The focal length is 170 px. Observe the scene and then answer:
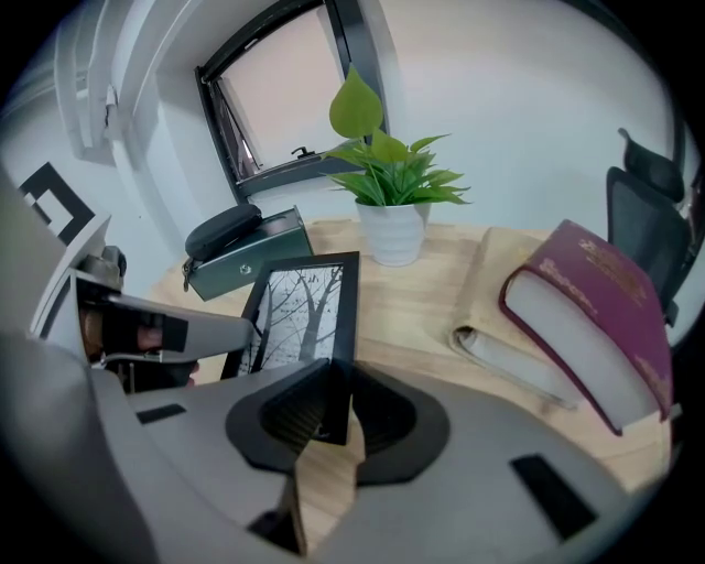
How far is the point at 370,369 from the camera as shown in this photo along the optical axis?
0.309 feet

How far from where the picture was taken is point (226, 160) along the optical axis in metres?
0.739

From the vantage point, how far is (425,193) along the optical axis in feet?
0.556

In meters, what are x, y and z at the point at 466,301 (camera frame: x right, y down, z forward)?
(0.110, 0.018, 0.134)

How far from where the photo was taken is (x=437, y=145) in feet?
1.578

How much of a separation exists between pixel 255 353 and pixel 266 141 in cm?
117.7

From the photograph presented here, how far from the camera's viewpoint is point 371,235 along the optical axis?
0.727 feet

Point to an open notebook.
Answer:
[501, 329]

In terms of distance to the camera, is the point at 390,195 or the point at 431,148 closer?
the point at 390,195

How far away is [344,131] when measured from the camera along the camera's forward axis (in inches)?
5.37

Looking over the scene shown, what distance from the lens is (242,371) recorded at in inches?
4.69

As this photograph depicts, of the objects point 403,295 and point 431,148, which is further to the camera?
point 431,148

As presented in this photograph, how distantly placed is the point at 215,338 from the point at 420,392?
124 millimetres

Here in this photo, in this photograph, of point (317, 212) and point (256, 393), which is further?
point (317, 212)

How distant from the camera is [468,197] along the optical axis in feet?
1.825

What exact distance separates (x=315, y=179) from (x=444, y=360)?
0.879m

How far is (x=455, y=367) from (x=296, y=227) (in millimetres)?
280

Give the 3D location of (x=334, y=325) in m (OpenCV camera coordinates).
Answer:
(-0.010, 0.035, 0.128)
